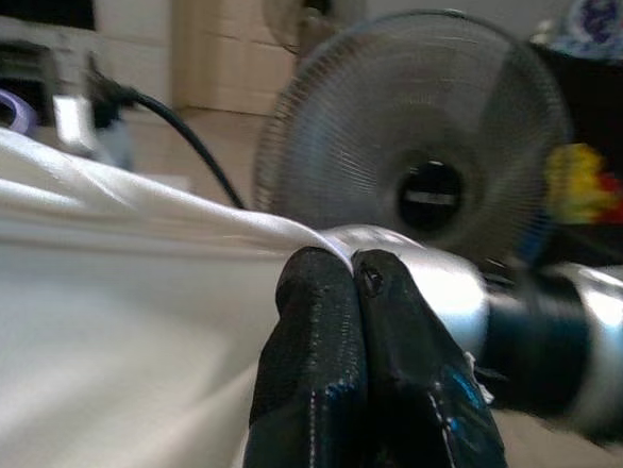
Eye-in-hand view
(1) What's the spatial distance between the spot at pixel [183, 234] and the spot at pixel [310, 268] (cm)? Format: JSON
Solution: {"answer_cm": 4.2}
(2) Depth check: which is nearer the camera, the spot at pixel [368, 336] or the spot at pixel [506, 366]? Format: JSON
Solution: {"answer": "spot at pixel [368, 336]"}
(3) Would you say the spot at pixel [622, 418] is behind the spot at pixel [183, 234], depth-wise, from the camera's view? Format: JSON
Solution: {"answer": true}
